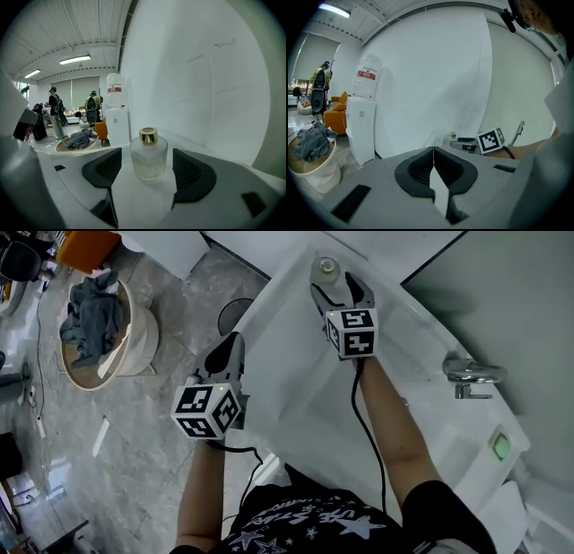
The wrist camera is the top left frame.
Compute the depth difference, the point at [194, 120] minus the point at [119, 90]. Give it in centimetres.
About -76.0 cm
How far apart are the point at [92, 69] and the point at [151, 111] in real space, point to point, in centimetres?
About 455.0 cm
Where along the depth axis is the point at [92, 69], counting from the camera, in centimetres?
About 298.6 cm
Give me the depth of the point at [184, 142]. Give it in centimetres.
About 16.1 cm
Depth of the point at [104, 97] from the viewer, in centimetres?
About 348.7 cm
